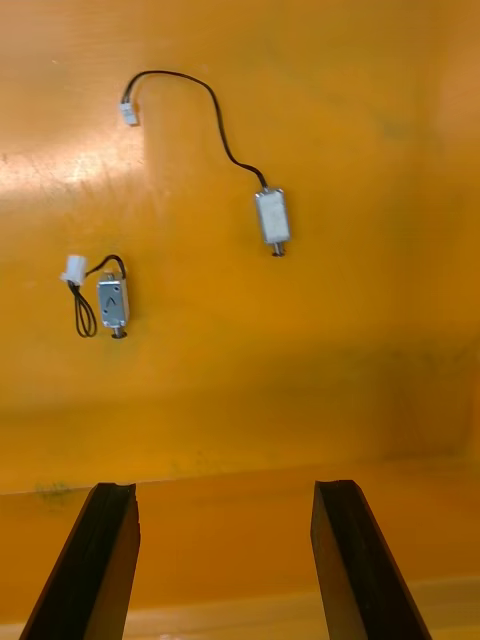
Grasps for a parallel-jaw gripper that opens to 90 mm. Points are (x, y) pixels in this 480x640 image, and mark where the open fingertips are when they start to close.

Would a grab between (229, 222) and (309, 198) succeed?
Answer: Yes

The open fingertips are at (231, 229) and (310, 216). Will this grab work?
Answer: Yes

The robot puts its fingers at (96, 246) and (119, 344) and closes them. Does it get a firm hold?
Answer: Yes

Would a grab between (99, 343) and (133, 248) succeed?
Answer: Yes

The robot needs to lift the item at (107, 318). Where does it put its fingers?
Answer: [[79, 297], [153, 295]]

